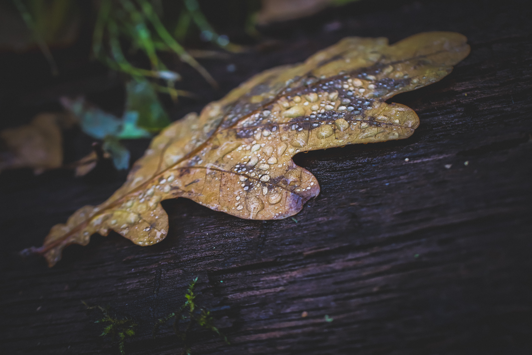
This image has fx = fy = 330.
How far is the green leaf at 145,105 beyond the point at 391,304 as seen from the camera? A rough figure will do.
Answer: Around 36 millimetres
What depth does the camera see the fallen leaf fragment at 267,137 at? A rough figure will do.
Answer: Around 65 millimetres
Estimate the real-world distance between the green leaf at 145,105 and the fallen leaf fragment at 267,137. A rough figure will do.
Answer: Around 41 millimetres
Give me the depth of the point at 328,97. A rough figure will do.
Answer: Around 66 millimetres
